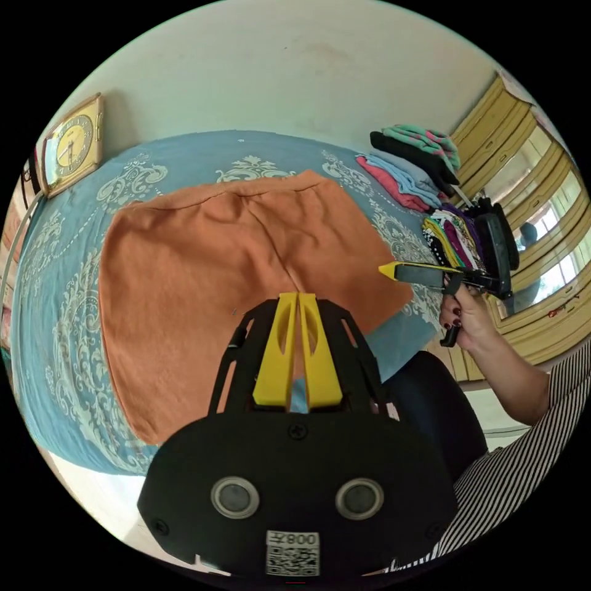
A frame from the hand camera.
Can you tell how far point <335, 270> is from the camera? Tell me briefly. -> Approximately 334 mm.
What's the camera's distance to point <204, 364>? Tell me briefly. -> 207 mm from the camera.
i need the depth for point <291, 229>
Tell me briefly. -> Estimated at 340 mm.
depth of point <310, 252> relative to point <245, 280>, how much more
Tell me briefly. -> Approximately 69 mm.
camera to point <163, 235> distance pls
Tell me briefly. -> 273 mm or so.
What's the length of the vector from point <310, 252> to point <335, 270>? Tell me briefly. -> Close to 61 mm.
